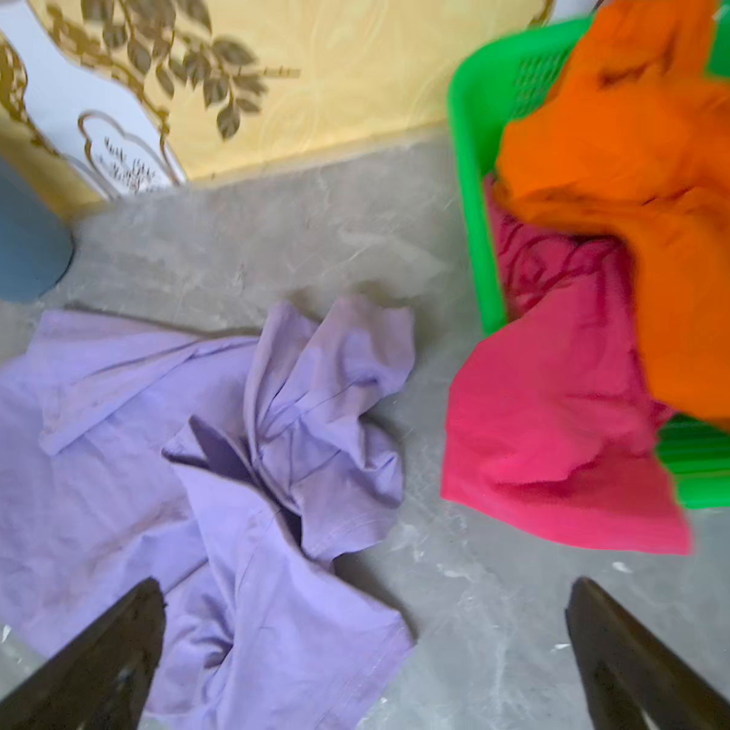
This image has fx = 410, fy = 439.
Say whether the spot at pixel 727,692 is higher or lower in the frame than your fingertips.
lower
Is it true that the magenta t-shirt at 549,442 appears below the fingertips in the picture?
no
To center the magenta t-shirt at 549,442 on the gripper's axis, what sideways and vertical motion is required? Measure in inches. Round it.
5 in to the right, then 2 in down
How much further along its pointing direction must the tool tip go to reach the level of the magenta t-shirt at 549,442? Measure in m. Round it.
about 0.13 m
